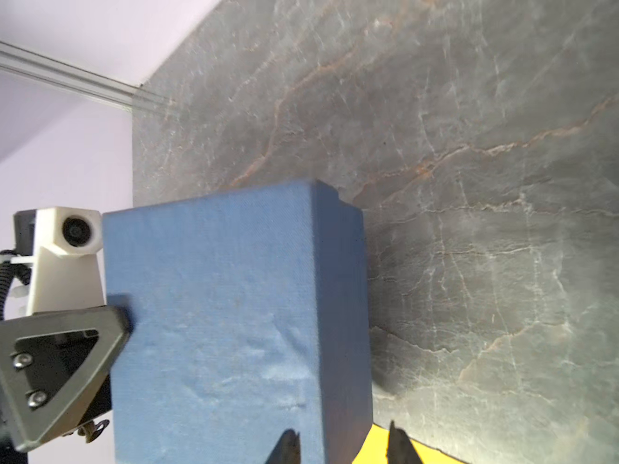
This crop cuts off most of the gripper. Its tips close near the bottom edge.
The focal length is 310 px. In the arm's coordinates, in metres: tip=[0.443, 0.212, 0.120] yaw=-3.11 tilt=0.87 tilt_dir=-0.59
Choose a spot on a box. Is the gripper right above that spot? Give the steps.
Box: at (229, 327)
Spot straight below the gripper: (472, 365)
Offset right in the image ≈ -0.069 m
Offset up in the image ≈ 0.024 m
Image right, in the arm's axes = (cos(yaw), sin(yaw)) = (cos(-3.11), sin(-3.11)) = (-1.000, -0.032)
Image up, in the arm's axes = (-sin(yaw), cos(yaw)) = (0.032, -1.000)
Move = offset right · image right + offset up · image up = -0.069 · (-1.000, -0.032) + 0.024 · (0.032, -1.000) = (0.070, -0.022) m
Goal = tip + move = (0.443, 0.212) + (0.070, -0.022) = (0.513, 0.190) m
Length of the move = √(0.070² + (-0.022)²) = 0.073 m
Lined up (within 0.02 m)? 0.073 ≥ 0.02, so no
